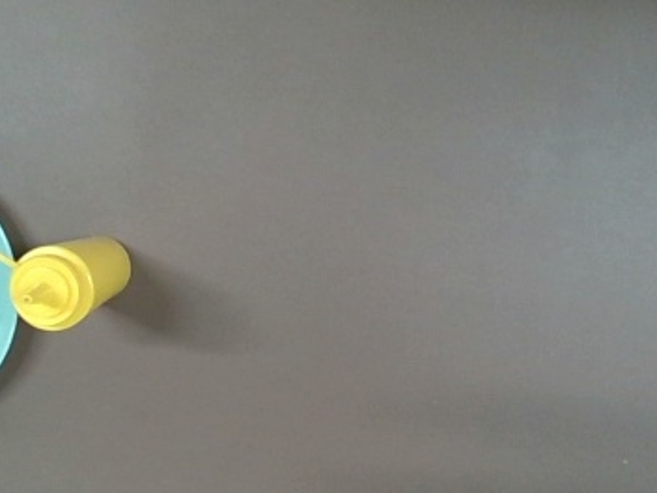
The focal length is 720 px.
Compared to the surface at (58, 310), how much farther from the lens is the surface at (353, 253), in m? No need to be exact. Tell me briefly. It's 0.17 m farther away.
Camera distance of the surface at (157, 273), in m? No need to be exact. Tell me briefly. Approximately 0.53 m.
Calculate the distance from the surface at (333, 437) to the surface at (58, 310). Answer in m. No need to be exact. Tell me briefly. About 0.25 m.
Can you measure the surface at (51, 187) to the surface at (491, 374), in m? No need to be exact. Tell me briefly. About 0.36 m.
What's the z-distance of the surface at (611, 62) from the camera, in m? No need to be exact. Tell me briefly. Somewhere near 0.55 m.
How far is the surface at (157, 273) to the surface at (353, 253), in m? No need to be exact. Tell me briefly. I'd say 0.15 m.
